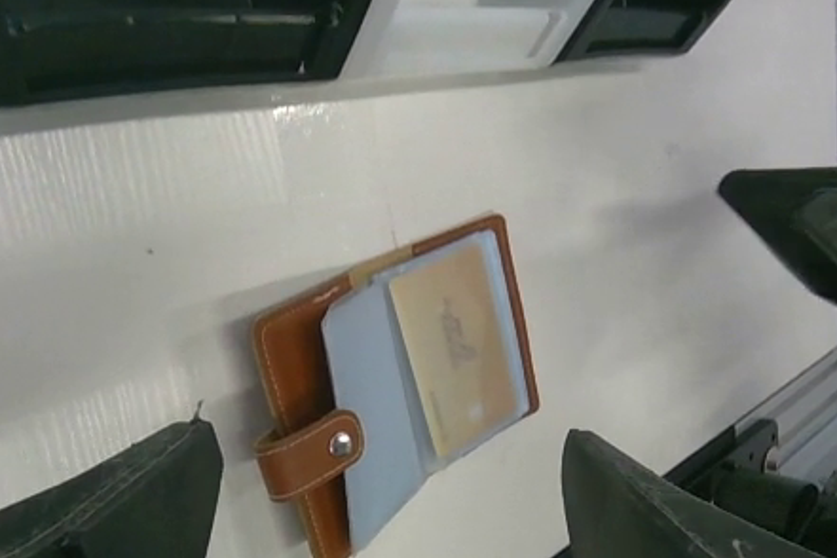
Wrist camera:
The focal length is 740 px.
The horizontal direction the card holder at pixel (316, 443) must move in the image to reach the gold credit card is right.
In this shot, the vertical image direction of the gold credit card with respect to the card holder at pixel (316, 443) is up.
